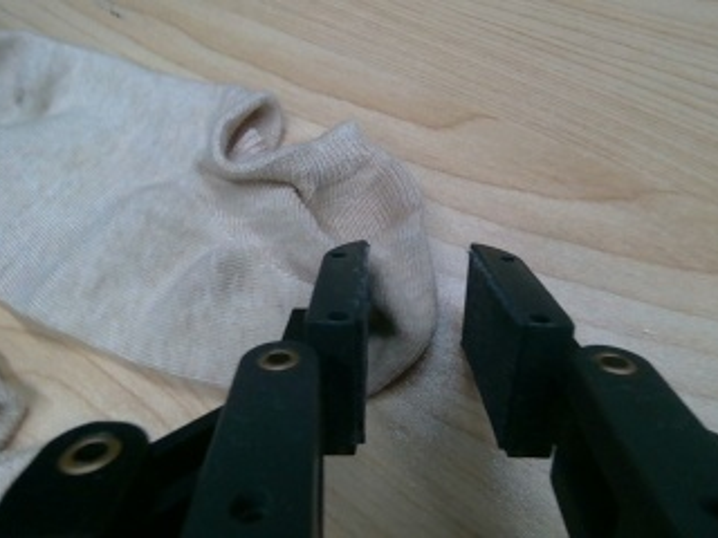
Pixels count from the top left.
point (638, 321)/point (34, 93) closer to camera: point (638, 321)
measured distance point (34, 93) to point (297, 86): 3.0 inches
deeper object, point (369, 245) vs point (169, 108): point (169, 108)
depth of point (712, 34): 6.1 inches
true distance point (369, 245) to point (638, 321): 2.6 inches
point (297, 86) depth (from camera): 6.1 inches
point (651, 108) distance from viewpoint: 5.5 inches
